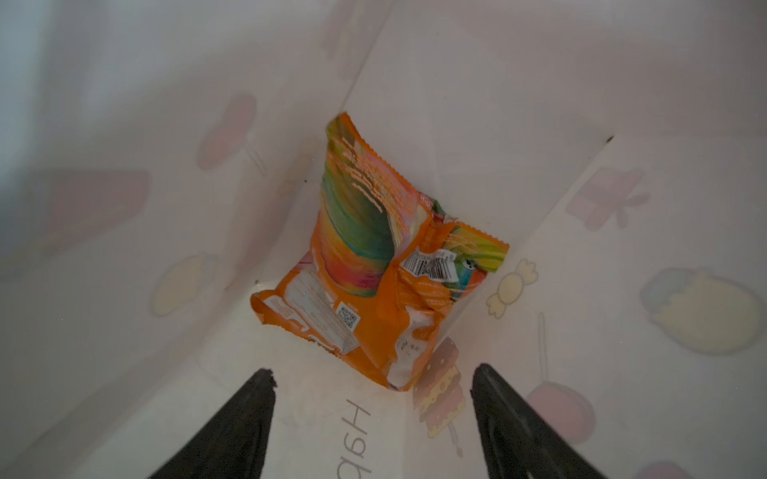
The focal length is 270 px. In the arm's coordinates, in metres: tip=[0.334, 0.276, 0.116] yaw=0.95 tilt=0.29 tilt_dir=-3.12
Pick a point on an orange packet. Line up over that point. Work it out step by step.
Orange packet: pixel (374, 270)
Going straight down, the gripper lands at: (384, 314)
Error right in the image ≈ -0.006 m
Error up in the image ≈ 0.020 m
Image right, in the arm's axes = (cos(yaw), sin(yaw)) = (cos(0.95), sin(0.95)) = (0.582, 0.813)
Image up, in the arm's axes = (-sin(yaw), cos(yaw)) = (-0.813, 0.582)
Move = error right × image right + error up × image up = -0.006 × (0.582, 0.813) + 0.020 × (-0.813, 0.582) = (-0.020, 0.007) m
Target = tip + move = (0.334, 0.276) + (-0.020, 0.007) = (0.314, 0.283) m
Distance to move = √((-0.020)² + 0.007²) = 0.021 m
Lined up before moving (within 0.02 m)? 0.021 ≥ 0.02, so no
